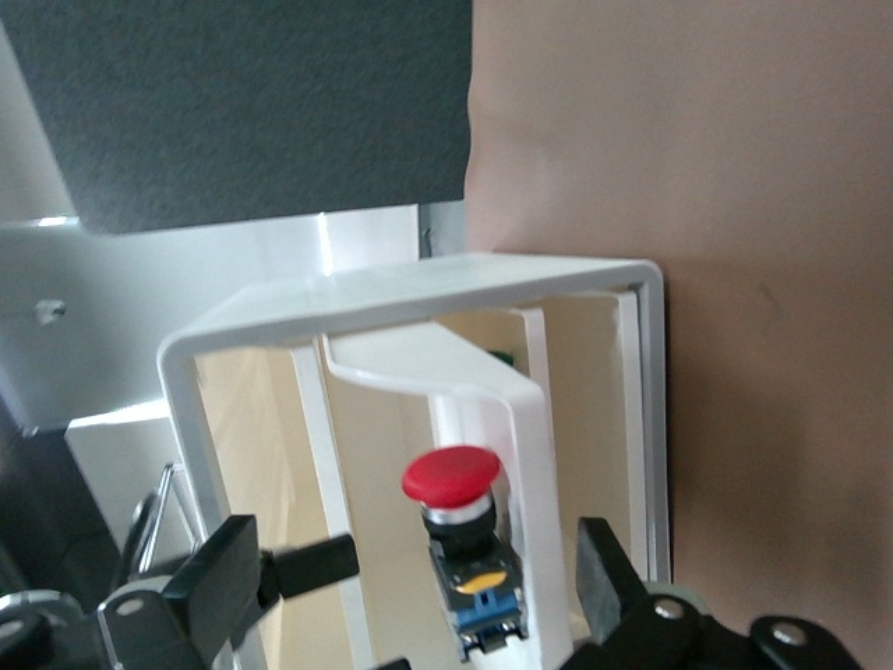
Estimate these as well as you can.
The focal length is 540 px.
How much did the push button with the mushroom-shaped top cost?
The photo doesn't show its price, so I can't tell.

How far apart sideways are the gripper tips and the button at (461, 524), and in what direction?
Right: 1.4 centimetres

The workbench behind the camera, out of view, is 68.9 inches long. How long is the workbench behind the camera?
68.9 inches long

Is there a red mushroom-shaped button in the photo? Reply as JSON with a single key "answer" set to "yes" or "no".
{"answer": "yes"}

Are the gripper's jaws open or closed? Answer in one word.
Open

